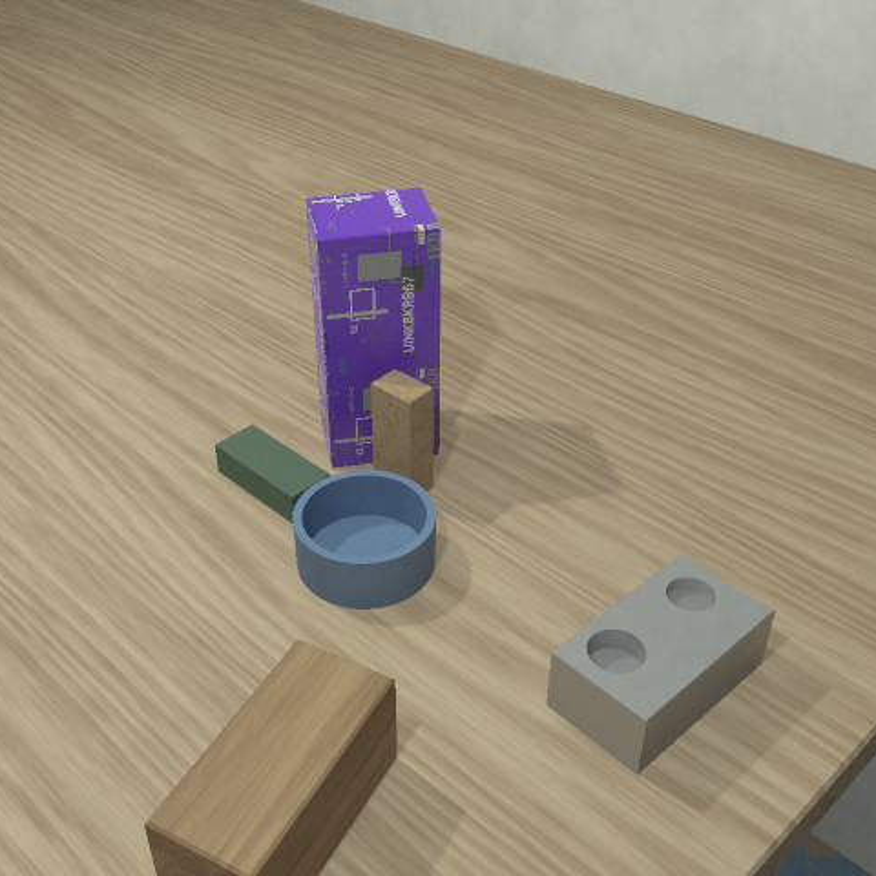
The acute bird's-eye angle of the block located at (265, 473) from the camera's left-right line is 43°.
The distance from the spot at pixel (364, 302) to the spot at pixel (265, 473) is 0.110 metres.
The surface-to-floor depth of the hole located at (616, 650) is 0.012 metres.
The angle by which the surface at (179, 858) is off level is 90°.
